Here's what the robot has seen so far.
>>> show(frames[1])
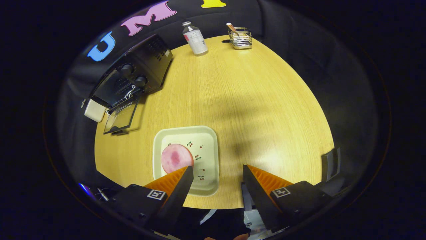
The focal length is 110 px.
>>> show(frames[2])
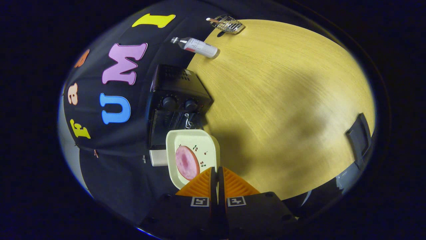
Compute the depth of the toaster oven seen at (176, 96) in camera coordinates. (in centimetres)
26.3 cm
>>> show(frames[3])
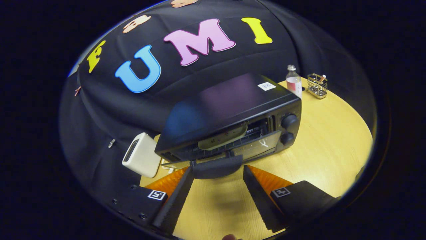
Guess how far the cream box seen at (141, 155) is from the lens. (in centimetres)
36.2 cm
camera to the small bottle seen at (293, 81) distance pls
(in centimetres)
27.3 cm
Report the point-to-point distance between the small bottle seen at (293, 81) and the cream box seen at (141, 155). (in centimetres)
66.3 cm
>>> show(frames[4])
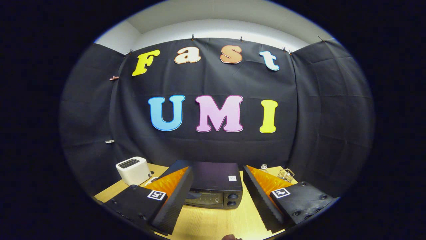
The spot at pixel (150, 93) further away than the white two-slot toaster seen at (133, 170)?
Yes
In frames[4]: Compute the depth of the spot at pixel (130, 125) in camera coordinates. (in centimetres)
77.0 cm
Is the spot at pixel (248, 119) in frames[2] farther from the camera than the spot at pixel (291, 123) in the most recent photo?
No
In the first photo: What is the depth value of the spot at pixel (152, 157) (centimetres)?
23.6 cm
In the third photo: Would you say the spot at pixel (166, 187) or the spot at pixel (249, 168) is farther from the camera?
The spot at pixel (249, 168)
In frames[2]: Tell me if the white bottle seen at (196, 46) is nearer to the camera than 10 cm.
No
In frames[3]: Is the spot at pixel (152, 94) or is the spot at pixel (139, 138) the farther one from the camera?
The spot at pixel (152, 94)
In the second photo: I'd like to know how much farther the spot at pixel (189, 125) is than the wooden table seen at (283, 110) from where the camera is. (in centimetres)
14.9 cm
